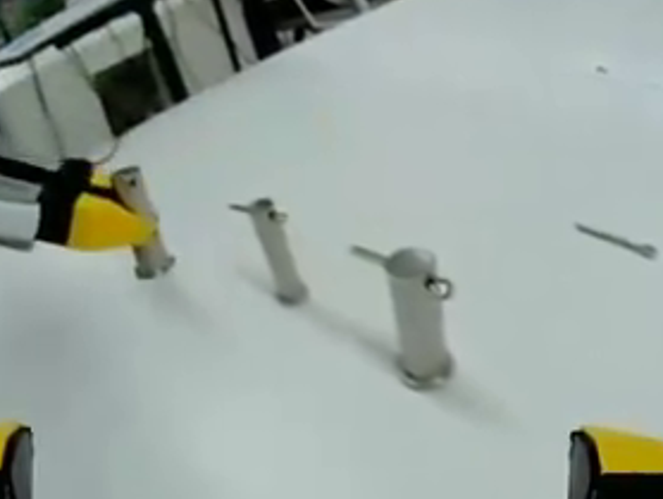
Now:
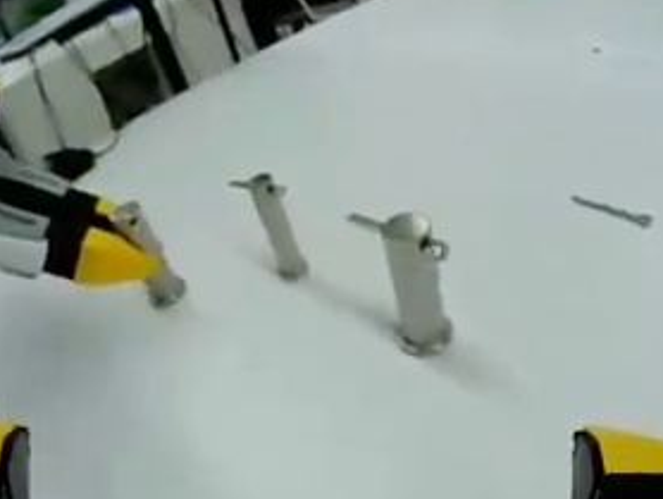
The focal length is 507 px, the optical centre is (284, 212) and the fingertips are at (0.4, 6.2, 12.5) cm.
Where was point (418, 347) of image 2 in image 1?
[419, 381]
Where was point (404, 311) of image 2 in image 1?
[405, 344]
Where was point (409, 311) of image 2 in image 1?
[410, 345]
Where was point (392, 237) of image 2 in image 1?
[396, 273]
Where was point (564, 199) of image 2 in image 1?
[566, 226]
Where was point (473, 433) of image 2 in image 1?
[472, 467]
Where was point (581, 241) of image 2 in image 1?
[583, 270]
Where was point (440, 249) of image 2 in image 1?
[445, 287]
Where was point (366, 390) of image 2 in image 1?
[365, 422]
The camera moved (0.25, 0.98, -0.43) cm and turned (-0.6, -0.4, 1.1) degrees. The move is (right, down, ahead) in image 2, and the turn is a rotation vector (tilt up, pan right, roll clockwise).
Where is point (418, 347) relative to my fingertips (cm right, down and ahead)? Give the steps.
Match in image 1: (419, 381)
Lens distortion: too large to triangulate
Depth ≈ 21.3 cm
Right of the camera ≈ 5.9 cm
Down from the camera ≈ 6.0 cm
Offset = (right, down, depth) - fingertips = (5.9, 6.0, 21.3) - (0.4, 6.2, 12.5) = (5.5, -0.2, 8.8) cm
Between the fingers? no
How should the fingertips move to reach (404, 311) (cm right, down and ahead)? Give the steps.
Match in image 1: (405, 344)
Lens distortion: too large to triangulate
Depth ≈ 20.6 cm
Right of the camera ≈ 5.0 cm
Down from the camera ≈ 4.2 cm
Offset = (right, down, depth) - fingertips = (5.0, 4.2, 20.6) - (0.4, 6.2, 12.5) = (4.6, -2.0, 8.1) cm
Between the fingers? no
